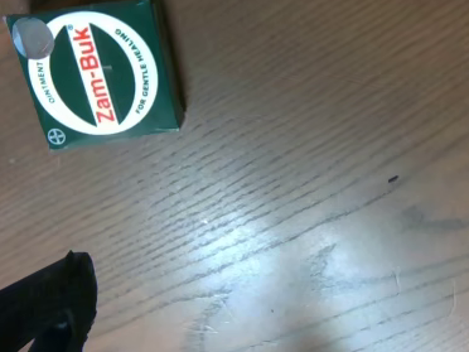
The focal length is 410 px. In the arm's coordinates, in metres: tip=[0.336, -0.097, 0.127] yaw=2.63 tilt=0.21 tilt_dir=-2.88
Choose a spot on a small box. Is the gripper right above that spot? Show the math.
Small box: pixel (102, 83)
Spot straight below the gripper: (260, 130)
Offset right in the image ≈ -0.072 m
Offset up in the image ≈ 0.032 m
Image right, in the arm's axes = (cos(yaw), sin(yaw)) = (cos(2.63), sin(2.63)) = (-0.872, 0.490)
Image up, in the arm's axes = (-sin(yaw), cos(yaw)) = (-0.490, -0.872)
Move = offset right × image right + offset up × image up = -0.072 × (-0.872, 0.490) + 0.032 × (-0.490, -0.872) = (0.047, -0.063) m
Goal = tip + move = (0.336, -0.097) + (0.047, -0.063) = (0.383, -0.160) m
Length of the move = √(0.047² + (-0.063)²) = 0.079 m
Lined up (within 0.02 m)? 0.079 ≥ 0.02, so no
